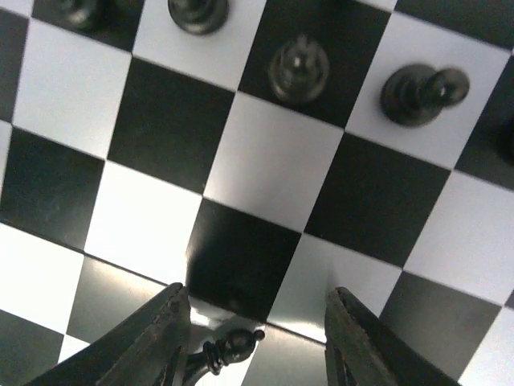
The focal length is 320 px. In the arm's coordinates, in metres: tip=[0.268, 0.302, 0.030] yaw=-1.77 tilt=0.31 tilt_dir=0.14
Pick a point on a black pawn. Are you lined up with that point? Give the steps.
Black pawn: at (198, 16)
Going straight down, the gripper lands at: (262, 294)
Offset right in the picture ≈ -0.015 m
Offset up in the picture ≈ 0.079 m
Picture right, in the arm's axes = (cos(yaw), sin(yaw)) = (cos(-1.77), sin(-1.77)) = (-0.198, -0.980)
Picture up, in the arm's axes = (-sin(yaw), cos(yaw)) = (0.980, -0.198)
Move = offset right × picture right + offset up × picture up = -0.015 × (-0.198, -0.980) + 0.079 × (0.980, -0.198) = (0.080, -0.001) m
Goal = tip + move = (0.268, 0.302) + (0.080, -0.001) = (0.348, 0.301) m
Distance to move = √(0.080² + (-0.001)²) = 0.080 m
Lined up (within 0.02 m)? 0.080 ≥ 0.02, so no
